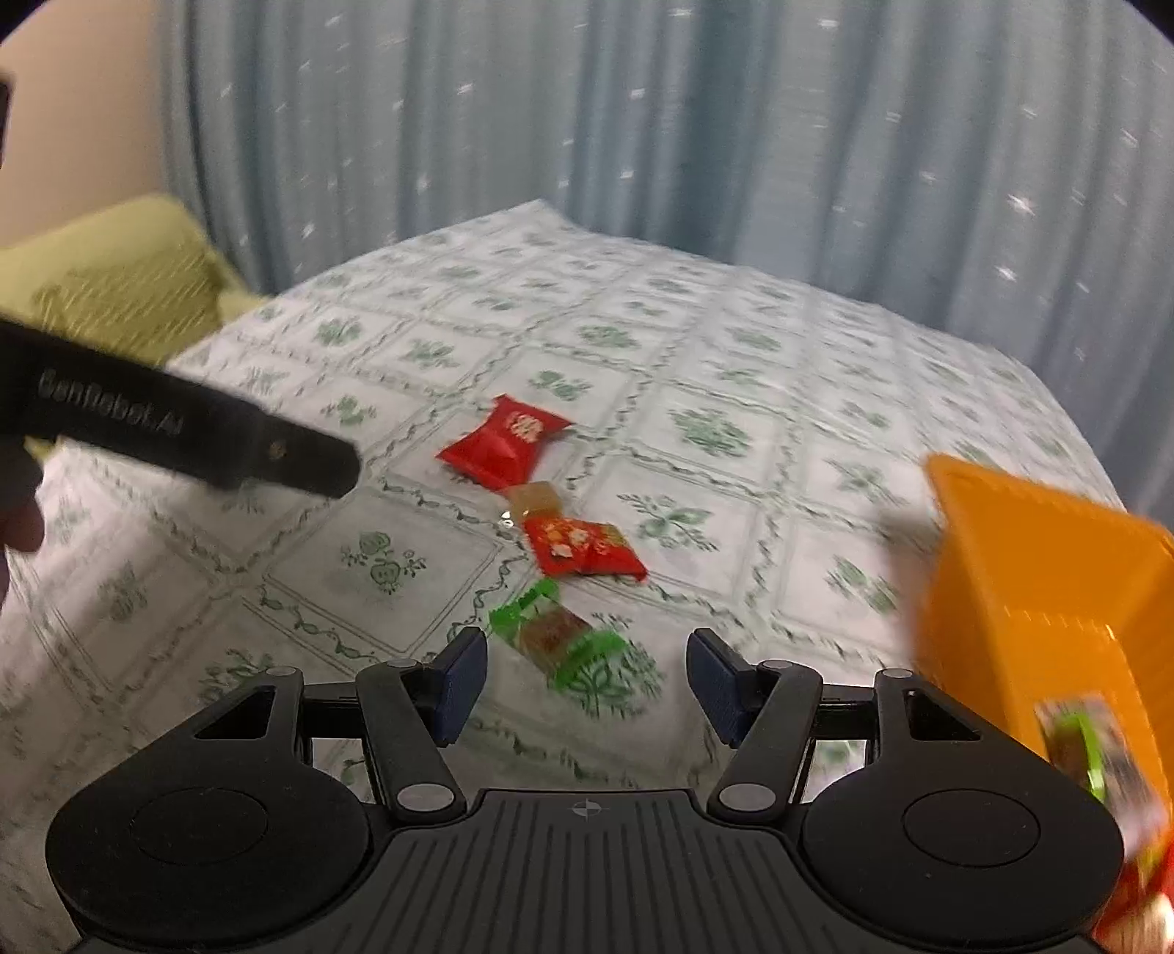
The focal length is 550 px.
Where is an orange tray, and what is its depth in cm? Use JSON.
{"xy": [1027, 558], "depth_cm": 21.1}
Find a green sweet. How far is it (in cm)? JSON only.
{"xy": [554, 635], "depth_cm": 18.9}
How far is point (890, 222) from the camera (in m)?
0.593
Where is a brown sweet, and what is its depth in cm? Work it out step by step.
Position in the image: (535, 500)
Edges: (509, 508), (558, 495)
Size in pixels = √((558 − 509)² + (508 − 495)²) = 51 px
True size ≈ 2.3 cm
Distance from the camera = focal length × true size ÷ size in pixels = 550 × 2.3 ÷ 51 = 24.8 cm
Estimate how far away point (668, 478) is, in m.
0.286
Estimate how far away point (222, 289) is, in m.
0.987
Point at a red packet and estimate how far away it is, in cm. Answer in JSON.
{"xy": [505, 440], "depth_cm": 27.0}
